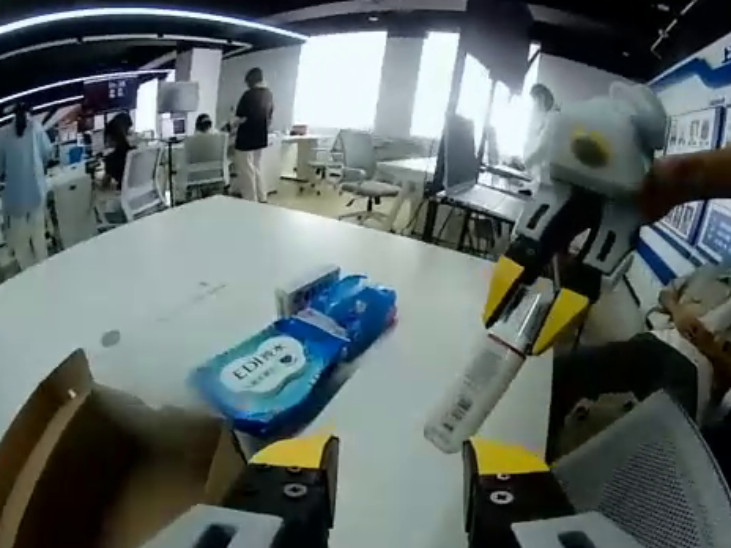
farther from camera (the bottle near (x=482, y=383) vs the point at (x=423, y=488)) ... point at (x=423, y=488)
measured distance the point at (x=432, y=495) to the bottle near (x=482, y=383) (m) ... 0.158
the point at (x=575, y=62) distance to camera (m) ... 2.907
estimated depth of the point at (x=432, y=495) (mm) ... 258
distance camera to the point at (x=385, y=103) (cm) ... 431.8
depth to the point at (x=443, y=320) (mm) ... 530
